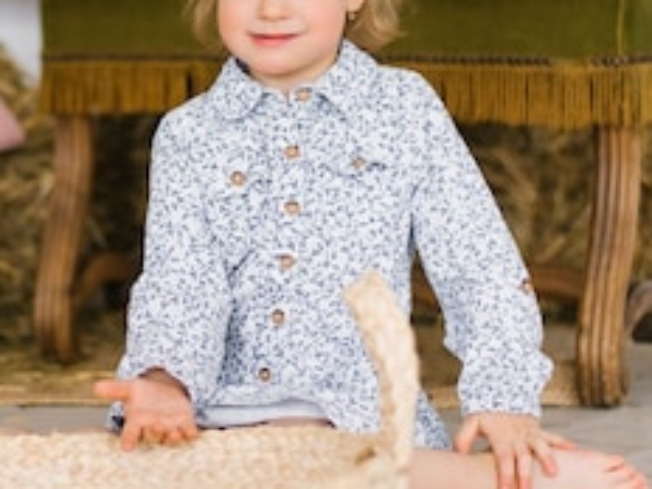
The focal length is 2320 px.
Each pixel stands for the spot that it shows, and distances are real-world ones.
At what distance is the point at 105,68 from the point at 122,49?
0.04 m

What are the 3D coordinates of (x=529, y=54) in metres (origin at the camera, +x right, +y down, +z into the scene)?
(0.21, -0.20, 2.45)

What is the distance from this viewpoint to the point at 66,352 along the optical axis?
2779 mm

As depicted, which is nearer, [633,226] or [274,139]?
[274,139]

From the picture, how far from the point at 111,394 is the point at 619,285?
0.89 metres

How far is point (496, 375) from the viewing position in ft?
6.05

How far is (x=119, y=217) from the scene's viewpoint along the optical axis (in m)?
3.25

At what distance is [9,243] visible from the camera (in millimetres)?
3013

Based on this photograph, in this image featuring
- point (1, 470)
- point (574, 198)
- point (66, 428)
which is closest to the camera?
point (1, 470)

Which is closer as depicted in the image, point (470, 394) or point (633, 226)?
point (470, 394)

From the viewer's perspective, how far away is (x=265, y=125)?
1955 millimetres

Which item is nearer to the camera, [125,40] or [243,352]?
[243,352]

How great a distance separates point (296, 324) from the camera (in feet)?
6.37

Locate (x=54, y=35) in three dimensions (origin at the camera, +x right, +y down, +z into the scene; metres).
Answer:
(-0.32, -0.25, 2.76)

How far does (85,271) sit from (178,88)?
1.14 ft

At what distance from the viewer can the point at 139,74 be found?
2679mm

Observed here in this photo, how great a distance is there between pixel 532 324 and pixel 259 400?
0.76 ft

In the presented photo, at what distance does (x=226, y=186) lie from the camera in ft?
6.39

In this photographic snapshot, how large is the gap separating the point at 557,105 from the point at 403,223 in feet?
1.68

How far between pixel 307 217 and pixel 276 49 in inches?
5.9

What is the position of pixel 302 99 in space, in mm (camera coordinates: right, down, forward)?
(-20, -121, 1949)

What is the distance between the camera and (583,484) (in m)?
1.86

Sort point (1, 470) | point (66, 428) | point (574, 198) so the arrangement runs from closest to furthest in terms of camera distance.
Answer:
1. point (1, 470)
2. point (66, 428)
3. point (574, 198)
